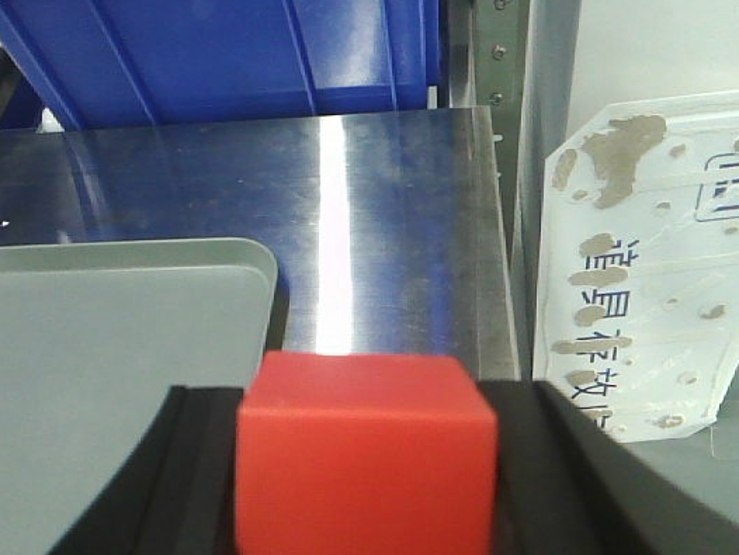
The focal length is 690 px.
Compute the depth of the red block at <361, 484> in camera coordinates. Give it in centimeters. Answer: 8.8 centimeters
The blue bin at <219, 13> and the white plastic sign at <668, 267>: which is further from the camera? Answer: the white plastic sign
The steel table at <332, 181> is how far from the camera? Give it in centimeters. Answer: 46.8 centimeters
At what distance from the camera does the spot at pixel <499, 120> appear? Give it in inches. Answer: 26.5 inches
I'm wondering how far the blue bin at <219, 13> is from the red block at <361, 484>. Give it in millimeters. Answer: 439 millimeters
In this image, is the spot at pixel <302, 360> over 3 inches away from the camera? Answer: yep
